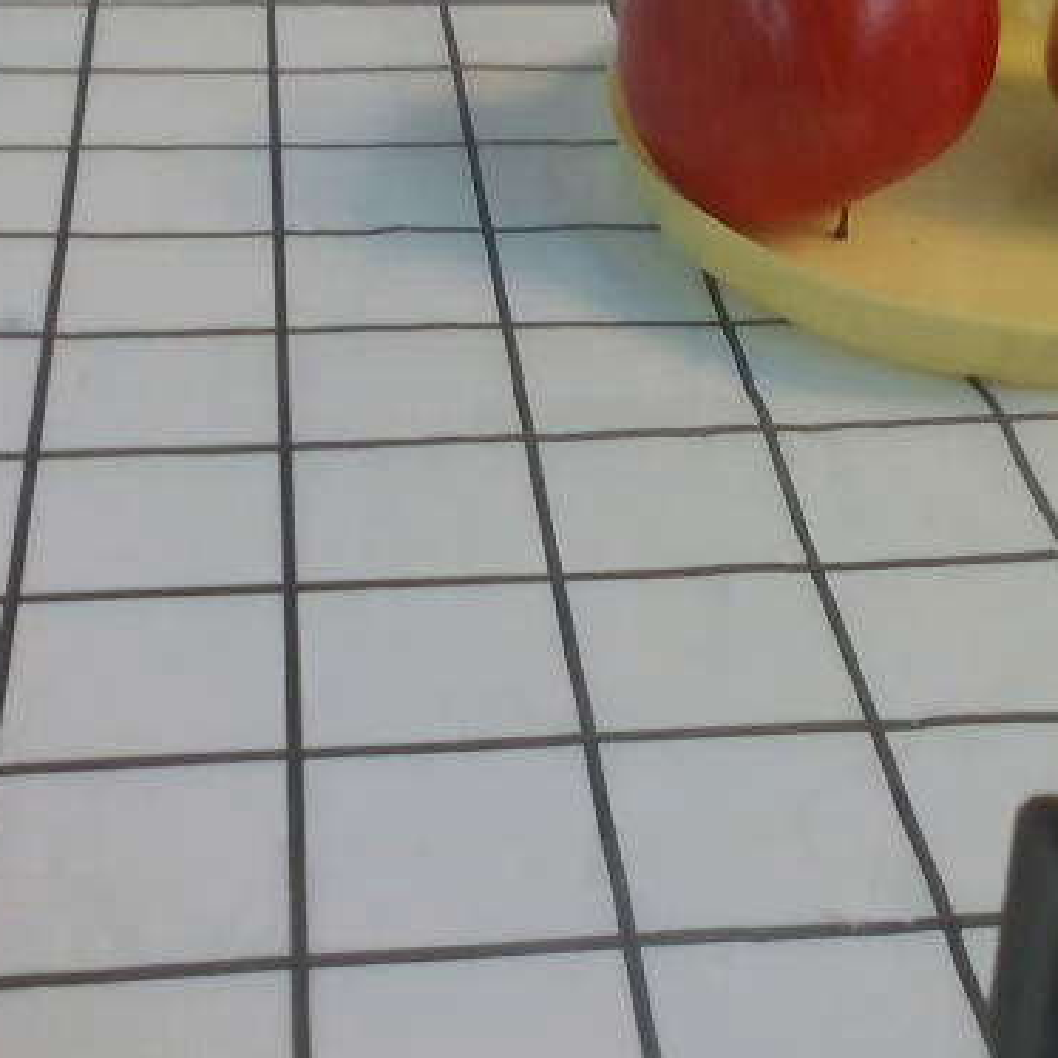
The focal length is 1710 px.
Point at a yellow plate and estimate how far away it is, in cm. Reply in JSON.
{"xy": [1022, 262], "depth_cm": 38.5}
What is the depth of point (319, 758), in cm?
27.3
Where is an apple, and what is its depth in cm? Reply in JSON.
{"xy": [806, 21], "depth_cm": 33.9}
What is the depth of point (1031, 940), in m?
0.10
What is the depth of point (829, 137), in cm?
34.9
